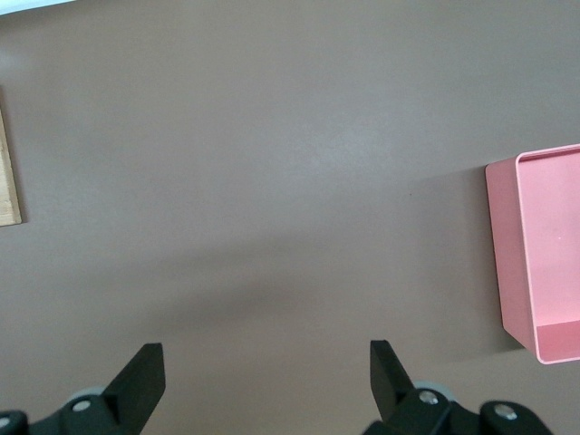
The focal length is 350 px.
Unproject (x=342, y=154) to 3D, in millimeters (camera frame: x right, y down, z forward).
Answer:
(85, -110, 598)

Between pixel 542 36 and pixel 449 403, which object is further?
pixel 542 36

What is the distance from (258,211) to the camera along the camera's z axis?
0.606 m

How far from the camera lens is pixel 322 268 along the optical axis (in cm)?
61.3

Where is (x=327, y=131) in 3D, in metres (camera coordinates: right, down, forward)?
(0.060, -0.148, 0.595)

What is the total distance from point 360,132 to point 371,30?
0.556 feet

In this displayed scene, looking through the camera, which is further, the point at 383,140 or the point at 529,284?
the point at 383,140

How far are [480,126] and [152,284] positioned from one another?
630mm

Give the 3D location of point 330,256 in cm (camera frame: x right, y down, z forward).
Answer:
(6.6, 6.5, 61.1)

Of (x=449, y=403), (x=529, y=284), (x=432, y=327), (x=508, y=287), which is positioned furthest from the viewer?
(x=432, y=327)

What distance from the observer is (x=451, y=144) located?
1.953 feet

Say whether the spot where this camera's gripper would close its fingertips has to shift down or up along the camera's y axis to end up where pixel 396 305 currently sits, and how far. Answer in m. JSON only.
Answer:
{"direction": "down", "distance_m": 0.094}

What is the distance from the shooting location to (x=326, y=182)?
0.602 metres

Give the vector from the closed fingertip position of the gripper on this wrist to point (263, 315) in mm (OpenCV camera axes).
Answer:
(-40, 112, 457)

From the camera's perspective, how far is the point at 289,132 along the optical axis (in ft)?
1.953

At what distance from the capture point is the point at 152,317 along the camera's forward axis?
62.2 centimetres

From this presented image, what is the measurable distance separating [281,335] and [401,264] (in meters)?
0.247

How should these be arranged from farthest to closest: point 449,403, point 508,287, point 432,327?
point 432,327 > point 508,287 > point 449,403

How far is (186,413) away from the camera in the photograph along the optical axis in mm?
636

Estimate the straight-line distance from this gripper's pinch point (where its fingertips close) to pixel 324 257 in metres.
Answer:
0.453

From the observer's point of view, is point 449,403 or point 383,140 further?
point 383,140

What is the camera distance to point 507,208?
1.782 ft

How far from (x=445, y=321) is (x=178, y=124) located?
0.578 meters

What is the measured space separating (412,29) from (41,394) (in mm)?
918

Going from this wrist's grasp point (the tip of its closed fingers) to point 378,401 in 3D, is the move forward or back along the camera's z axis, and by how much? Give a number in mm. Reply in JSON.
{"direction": "back", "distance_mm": 29}

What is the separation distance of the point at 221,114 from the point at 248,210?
0.169 metres

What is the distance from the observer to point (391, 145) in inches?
23.47
